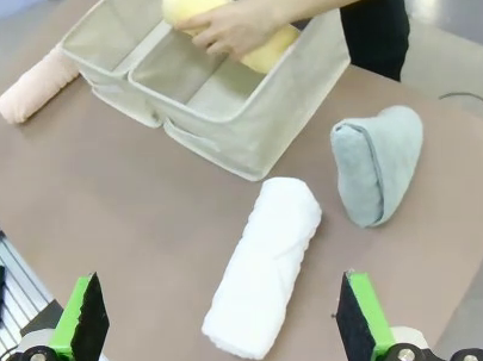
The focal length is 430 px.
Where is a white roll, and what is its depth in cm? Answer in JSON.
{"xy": [245, 317], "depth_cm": 46.3}
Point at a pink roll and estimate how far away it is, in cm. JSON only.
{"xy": [43, 80], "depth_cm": 86.9}
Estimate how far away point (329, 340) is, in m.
0.48
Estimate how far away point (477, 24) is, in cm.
169.5
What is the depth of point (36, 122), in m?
0.90
